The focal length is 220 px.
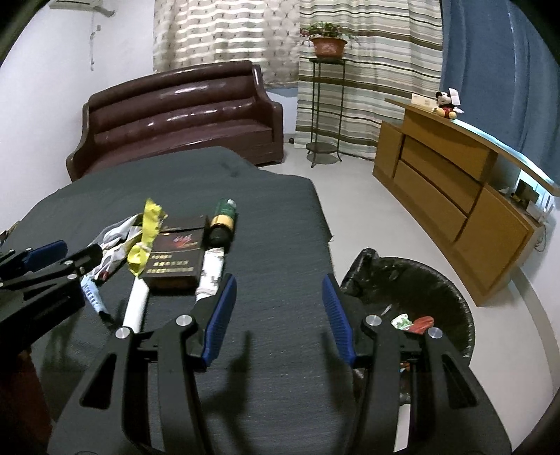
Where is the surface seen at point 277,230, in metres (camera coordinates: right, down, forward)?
(-0.003, 0.004, 0.232)

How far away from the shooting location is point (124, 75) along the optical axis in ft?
4.682

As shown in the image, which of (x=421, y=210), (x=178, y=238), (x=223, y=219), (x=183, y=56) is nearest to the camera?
(x=178, y=238)

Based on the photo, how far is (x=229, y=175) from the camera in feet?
1.267

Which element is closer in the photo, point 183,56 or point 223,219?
point 223,219

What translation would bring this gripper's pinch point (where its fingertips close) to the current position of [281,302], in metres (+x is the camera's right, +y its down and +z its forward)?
(0.000, 0.024, 0.034)

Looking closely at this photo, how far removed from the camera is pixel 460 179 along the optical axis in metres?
0.741

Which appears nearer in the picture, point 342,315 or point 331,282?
point 342,315

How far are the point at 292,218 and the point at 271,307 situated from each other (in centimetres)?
11.5

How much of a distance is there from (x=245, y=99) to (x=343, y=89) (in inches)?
35.98

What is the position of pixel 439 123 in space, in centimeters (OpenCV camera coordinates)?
(79.6, -51.5, 76.9)

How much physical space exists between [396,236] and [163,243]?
116.3 centimetres

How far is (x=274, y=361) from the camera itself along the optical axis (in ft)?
0.411

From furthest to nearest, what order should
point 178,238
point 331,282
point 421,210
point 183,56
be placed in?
point 183,56, point 421,210, point 178,238, point 331,282

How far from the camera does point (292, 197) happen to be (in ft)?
0.932

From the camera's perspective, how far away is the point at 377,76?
1.358 metres

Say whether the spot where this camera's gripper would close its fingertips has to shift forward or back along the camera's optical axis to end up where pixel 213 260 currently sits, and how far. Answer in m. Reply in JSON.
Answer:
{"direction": "forward", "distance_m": 0.051}

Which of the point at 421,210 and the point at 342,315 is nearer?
the point at 342,315

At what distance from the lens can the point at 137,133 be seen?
1474mm

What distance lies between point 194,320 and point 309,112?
7.043 feet

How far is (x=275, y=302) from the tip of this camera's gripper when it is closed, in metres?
0.041

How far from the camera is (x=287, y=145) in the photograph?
2165mm

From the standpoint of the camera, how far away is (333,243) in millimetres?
1057

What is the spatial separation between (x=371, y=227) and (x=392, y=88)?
125.0 centimetres

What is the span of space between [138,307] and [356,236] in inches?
42.35

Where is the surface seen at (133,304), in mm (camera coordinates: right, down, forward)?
(-127, 67, 147)

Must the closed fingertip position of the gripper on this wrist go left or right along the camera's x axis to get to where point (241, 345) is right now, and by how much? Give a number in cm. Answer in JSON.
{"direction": "left", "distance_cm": 2.8}
